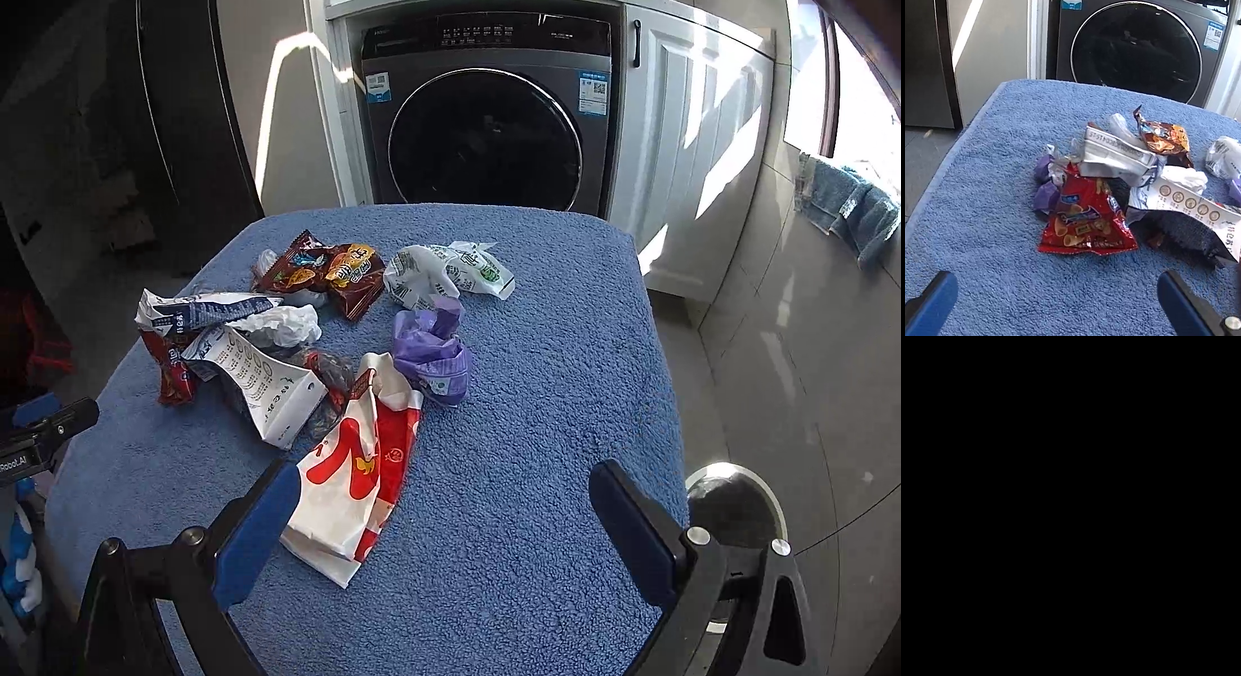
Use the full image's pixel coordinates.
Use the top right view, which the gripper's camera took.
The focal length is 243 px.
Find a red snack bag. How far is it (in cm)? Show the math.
Pixel: (1084, 224)
Opposite edges: (1056, 207), (1132, 235)
Size in the image = √((1132 - 1056)² + (235 - 207)²) = 81 px
True size ≈ 6.9 cm
Distance from the camera = focal length · true size / size in the image = 243 · 6.9 / 81 = 20.7 cm
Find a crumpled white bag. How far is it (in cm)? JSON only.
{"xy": [1226, 157], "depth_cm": 28.1}
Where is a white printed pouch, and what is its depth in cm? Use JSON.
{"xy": [1191, 208], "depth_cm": 20.4}
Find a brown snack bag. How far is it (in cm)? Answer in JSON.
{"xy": [1165, 137], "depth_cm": 29.0}
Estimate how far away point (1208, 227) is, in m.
0.184
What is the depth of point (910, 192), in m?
0.874
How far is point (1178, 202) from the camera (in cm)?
21.0
